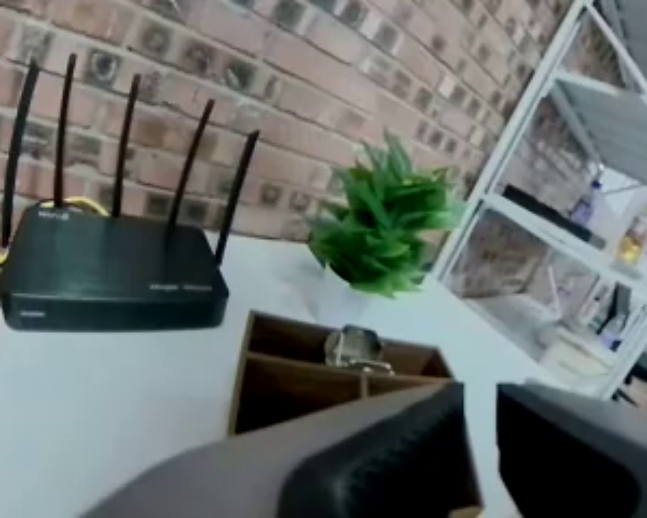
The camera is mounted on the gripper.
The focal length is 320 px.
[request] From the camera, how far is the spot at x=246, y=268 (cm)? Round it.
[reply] ~57cm
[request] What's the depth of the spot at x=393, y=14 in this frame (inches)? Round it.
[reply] ~20in
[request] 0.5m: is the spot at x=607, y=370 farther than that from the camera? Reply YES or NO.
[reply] YES
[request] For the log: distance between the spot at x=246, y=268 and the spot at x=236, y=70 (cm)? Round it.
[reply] ~31cm
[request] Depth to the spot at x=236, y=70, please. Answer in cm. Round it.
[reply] ~49cm
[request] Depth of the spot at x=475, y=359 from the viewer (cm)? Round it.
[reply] ~53cm
